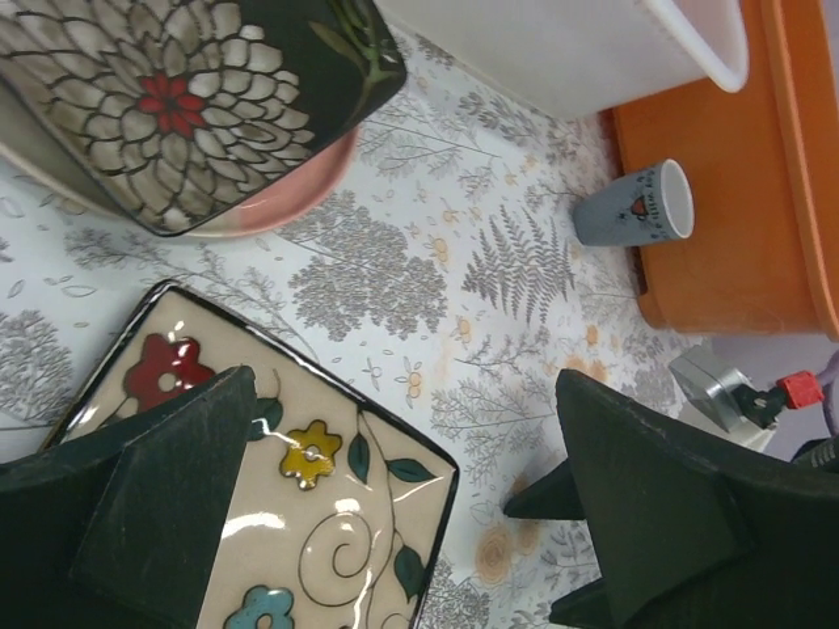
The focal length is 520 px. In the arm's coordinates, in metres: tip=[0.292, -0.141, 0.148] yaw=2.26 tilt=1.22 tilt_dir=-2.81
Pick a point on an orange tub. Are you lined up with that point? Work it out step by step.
Orange tub: pixel (755, 271)
Spot straight below the gripper: (214, 394)
Gap right in the image ≈ 0.429 m
Gap up in the image ≈ 0.122 m
Image right, in the arm's axes = (cos(yaw), sin(yaw)) = (cos(2.26), sin(2.26)) = (-0.636, 0.772)
Image up, in the arm's axes = (-sin(yaw), cos(yaw)) = (-0.772, -0.636)
Move = gap right * image right + gap up * image up = 0.429 * (-0.636, 0.772) + 0.122 * (-0.772, -0.636) = (-0.367, 0.254) m
Goal = tip + move = (0.292, -0.141) + (-0.367, 0.254) = (-0.075, 0.113) m
Distance to move = sqrt((-0.367)^2 + 0.254^2) = 0.446 m
Lined up (within 0.02 m)? 0.446 >= 0.02, so no
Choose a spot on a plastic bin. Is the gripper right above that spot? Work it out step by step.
Plastic bin: pixel (572, 58)
Spot straight below the gripper: (214, 394)
Gap right in the image ≈ 0.200 m
Gap up in the image ≈ 0.241 m
Image right, in the arm's axes = (cos(yaw), sin(yaw)) = (cos(2.26), sin(2.26)) = (-0.636, 0.772)
Image up, in the arm's axes = (-sin(yaw), cos(yaw)) = (-0.772, -0.636)
Move = gap right * image right + gap up * image up = 0.200 * (-0.636, 0.772) + 0.241 * (-0.772, -0.636) = (-0.313, 0.001) m
Goal = tip + move = (0.292, -0.141) + (-0.313, 0.001) = (-0.021, -0.140) m
Distance to move = sqrt((-0.313)^2 + 0.001^2) = 0.313 m
Lined up (within 0.02 m)? 0.313 >= 0.02, so no
